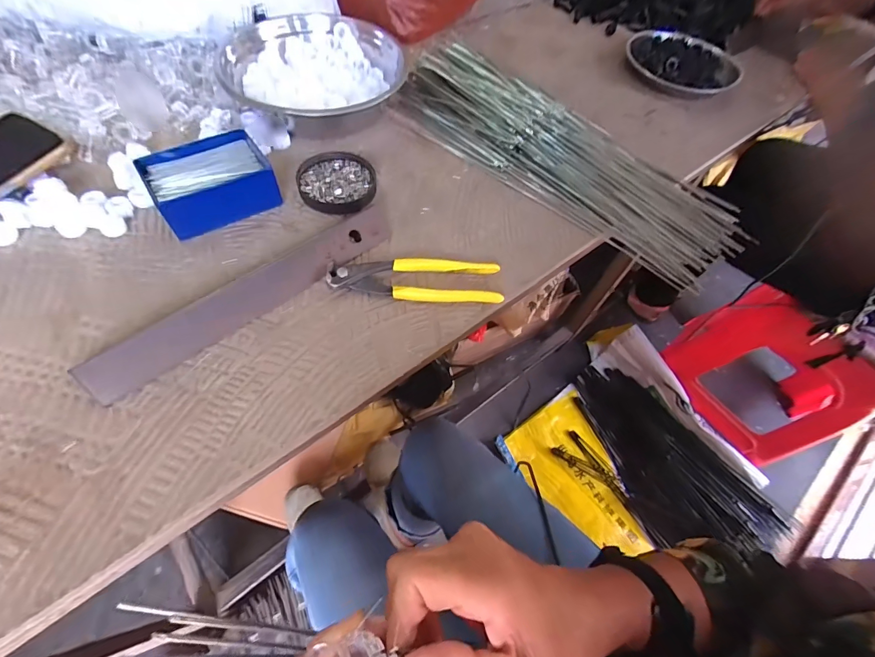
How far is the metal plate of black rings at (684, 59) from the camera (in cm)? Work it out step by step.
Edge pixels: (625, 45), (740, 81)
Physical size across the view ≈ 20.3 cm
Size in pixels = √((740 - 625)² + (81 - 45)²) = 121 px
Focal length ≈ 390 px
Distance from the camera = focal length × physical size / size in pixels = 390 × 20.3 / 121 = 65.4 cm
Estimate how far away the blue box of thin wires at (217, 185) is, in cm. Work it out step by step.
Edge pixels: (153, 202), (268, 160)
Physical size across the view ≈ 12.8 cm
Size in pixels = √((268 - 153)² + (202 - 160)²) = 122 px
Distance from the camera = focal length × physical size / size in pixels = 390 × 12.8 / 122 = 40.9 cm
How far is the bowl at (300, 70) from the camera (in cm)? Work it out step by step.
Edge pixels: (215, 67), (406, 67)
Physical size across the view ≈ 24.7 cm
Size in pixels = 406 - 215 = 191 px
Distance from the camera = focal length × physical size / size in pixels = 390 × 24.7 / 191 = 50.4 cm
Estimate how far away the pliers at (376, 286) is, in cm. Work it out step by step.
Edge pixels: (329, 287), (502, 294)
Physical size across the view ≈ 16.7 cm
Size in pixels = √((502 - 329)² + (294 - 287)²) = 173 px
Distance from the camera = focal length × physical size / size in pixels = 390 × 16.7 / 173 = 37.6 cm
